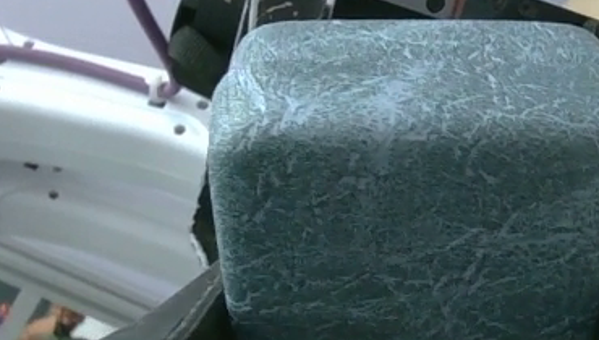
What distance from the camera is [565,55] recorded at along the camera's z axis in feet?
0.335

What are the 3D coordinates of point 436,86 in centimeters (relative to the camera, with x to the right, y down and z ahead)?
(1.9, -1.2, 9.8)

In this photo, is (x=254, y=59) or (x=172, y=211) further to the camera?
(x=172, y=211)

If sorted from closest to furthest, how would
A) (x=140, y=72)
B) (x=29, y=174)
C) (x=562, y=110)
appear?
1. (x=562, y=110)
2. (x=140, y=72)
3. (x=29, y=174)

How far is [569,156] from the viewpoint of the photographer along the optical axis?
9.3cm

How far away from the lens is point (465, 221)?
10.0 cm

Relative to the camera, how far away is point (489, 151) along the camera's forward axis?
0.307 feet

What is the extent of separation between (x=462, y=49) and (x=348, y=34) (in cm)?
1.7

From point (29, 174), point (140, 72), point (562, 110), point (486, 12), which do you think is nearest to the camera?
point (562, 110)

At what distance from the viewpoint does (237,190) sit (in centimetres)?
10.0

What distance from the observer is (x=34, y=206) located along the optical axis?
43.7 centimetres

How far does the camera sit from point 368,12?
226 millimetres

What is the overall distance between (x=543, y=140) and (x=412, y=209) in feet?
0.069

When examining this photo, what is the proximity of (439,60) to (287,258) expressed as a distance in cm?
3.7

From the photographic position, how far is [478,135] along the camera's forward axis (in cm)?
9.3

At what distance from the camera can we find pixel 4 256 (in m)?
0.745

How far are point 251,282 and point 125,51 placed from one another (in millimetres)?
638

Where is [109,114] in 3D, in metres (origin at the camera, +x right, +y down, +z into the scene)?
(-0.089, -0.027, 0.362)

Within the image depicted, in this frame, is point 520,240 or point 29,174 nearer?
point 520,240

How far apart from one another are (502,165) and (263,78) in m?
0.036

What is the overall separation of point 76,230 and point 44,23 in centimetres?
32.7

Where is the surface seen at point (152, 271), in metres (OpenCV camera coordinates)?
(-0.089, 0.063, 0.460)

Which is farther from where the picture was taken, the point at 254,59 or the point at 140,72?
the point at 140,72
